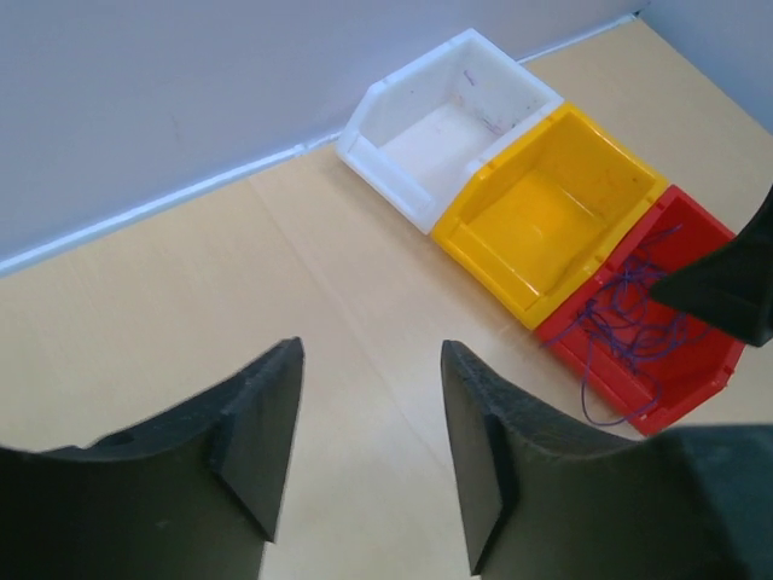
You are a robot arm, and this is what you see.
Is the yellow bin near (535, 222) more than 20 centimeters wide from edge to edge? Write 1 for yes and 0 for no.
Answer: 0
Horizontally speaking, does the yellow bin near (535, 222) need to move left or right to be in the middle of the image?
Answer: left
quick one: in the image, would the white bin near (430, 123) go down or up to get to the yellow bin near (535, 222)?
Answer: down
